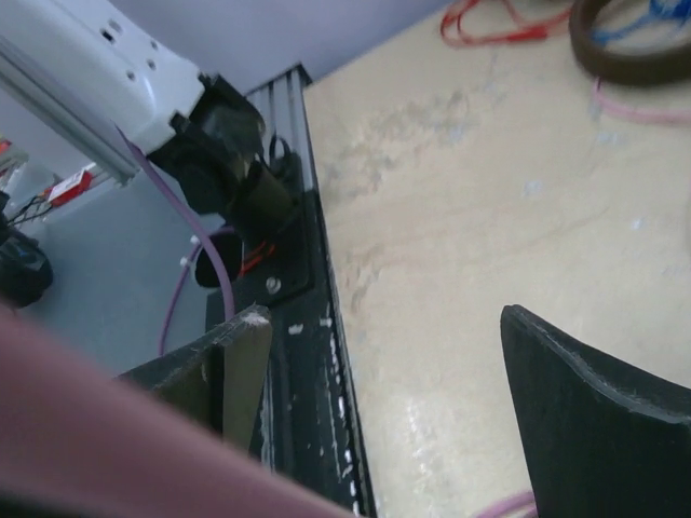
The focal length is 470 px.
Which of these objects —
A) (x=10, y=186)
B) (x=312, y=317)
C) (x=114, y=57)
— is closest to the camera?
(x=114, y=57)

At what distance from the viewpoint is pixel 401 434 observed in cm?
30.4

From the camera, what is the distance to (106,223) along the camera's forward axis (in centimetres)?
67.9

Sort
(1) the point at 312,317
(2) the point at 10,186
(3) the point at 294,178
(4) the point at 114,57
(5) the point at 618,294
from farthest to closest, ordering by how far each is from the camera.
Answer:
1. (2) the point at 10,186
2. (3) the point at 294,178
3. (1) the point at 312,317
4. (4) the point at 114,57
5. (5) the point at 618,294

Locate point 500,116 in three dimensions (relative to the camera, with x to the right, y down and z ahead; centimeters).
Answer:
(14.3, -13.2, 42.1)

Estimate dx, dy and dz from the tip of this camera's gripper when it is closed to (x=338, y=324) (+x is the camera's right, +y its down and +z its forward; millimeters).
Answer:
(-18, 36, 235)

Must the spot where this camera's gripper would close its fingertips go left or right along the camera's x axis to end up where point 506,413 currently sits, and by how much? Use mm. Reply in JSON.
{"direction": "right", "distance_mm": 86}

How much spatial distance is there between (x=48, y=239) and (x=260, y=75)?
40.7cm

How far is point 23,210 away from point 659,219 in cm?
96.5

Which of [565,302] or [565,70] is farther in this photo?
[565,70]

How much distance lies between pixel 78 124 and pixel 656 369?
0.73 metres

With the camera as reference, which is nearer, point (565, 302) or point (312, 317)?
point (565, 302)

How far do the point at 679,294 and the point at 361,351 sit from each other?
0.22 m

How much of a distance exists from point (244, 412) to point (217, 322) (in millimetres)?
332

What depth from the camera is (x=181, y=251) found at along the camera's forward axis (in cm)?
54.5

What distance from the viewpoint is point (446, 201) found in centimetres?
39.6

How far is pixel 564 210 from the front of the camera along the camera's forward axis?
0.33m

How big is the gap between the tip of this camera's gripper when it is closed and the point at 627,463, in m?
0.09

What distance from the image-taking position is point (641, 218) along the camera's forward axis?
0.977ft

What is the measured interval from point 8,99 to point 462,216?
0.81m

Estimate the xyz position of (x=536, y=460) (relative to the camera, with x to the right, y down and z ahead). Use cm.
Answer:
(4.7, 5.0, 11.1)

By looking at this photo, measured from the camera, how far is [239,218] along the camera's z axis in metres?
0.44

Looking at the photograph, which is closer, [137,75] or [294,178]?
[137,75]

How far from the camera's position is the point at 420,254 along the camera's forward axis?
37.9cm

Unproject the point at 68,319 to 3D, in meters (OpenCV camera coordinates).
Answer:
(-0.327, 0.073, 0.585)

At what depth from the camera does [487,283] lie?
1.092ft

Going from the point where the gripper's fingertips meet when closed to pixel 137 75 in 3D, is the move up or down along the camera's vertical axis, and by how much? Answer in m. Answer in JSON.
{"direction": "up", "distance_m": 0.146}
